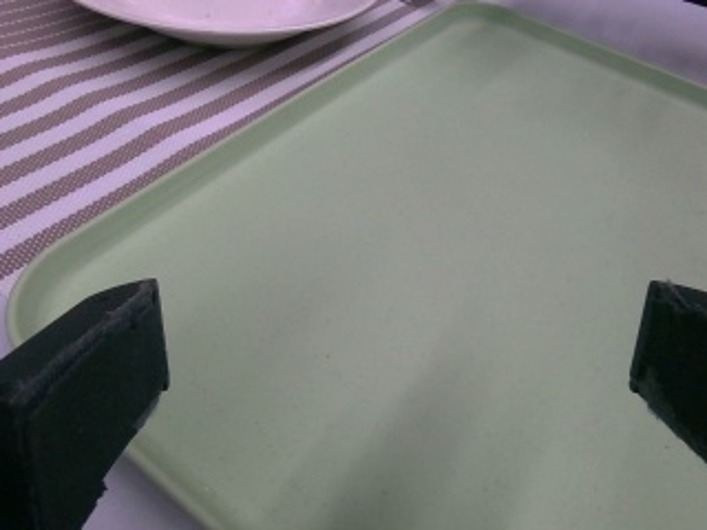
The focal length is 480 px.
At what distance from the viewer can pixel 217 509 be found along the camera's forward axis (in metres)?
0.135

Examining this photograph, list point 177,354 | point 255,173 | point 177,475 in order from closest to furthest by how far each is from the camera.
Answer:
point 177,475 < point 177,354 < point 255,173

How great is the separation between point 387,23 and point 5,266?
29.0 centimetres

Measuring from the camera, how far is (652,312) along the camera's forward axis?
0.274ft

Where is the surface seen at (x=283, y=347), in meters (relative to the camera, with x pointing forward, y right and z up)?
(0.170, -0.025, -0.029)

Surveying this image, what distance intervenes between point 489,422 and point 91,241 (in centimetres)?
15.9

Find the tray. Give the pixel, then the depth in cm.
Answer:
(462, 274), 20.2 cm

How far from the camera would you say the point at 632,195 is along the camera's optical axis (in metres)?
0.252

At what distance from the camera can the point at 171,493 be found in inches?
5.05

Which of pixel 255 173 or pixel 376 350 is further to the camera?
pixel 255 173

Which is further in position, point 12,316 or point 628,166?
point 628,166

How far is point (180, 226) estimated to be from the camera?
19.9 centimetres

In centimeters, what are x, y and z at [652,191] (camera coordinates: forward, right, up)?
(25.7, 16.2, 4.0)

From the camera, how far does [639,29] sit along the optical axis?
1.307ft

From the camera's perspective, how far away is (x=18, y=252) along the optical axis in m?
0.185

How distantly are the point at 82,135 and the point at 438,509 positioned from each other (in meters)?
0.224

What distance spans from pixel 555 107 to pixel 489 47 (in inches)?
2.93

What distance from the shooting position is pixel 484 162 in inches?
9.98
